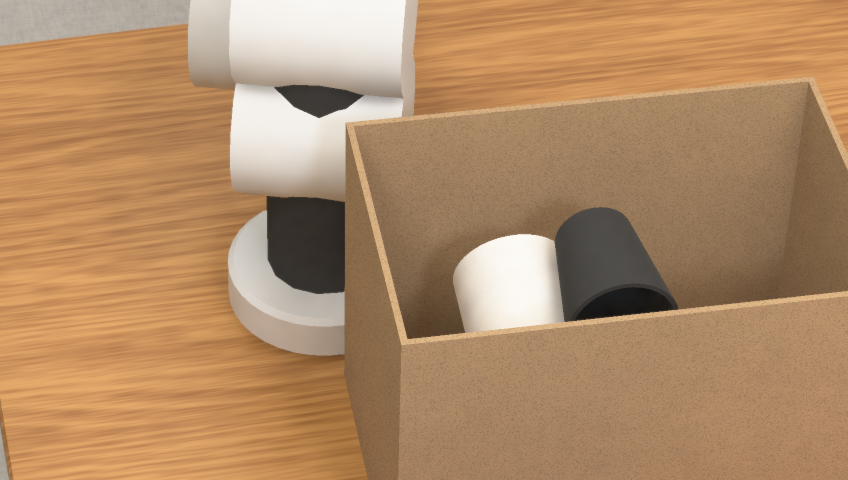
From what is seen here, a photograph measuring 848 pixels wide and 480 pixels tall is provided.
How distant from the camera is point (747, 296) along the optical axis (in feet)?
6.435

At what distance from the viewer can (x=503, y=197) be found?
1.861m

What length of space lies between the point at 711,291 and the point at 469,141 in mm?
229

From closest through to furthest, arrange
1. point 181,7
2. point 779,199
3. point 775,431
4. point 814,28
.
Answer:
1. point 775,431
2. point 779,199
3. point 814,28
4. point 181,7

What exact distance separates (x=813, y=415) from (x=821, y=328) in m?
0.073

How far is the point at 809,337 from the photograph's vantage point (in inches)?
67.40

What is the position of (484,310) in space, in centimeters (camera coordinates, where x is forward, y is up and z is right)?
(178.2, -4.3, 3.7)

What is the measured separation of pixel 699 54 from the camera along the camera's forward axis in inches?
87.15

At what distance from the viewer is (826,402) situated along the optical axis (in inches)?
69.00

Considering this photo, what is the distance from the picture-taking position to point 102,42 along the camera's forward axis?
2208 millimetres

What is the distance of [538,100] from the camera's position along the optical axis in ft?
7.114

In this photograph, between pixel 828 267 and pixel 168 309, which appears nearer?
pixel 828 267

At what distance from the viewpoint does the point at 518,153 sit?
1.838 metres

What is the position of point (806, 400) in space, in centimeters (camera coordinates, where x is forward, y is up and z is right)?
(174.8, -9.6, 23.0)

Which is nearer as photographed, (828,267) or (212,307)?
(828,267)

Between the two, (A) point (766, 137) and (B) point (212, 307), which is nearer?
(A) point (766, 137)

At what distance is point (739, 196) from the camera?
1898 mm

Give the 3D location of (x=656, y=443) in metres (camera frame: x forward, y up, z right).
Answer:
(1.750, -0.122, 0.140)

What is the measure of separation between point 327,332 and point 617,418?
28.2cm

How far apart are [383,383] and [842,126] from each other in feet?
1.805

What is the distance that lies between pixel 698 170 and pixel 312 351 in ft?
0.950

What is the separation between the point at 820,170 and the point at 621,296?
15.6 centimetres

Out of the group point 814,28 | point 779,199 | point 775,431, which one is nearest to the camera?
point 775,431
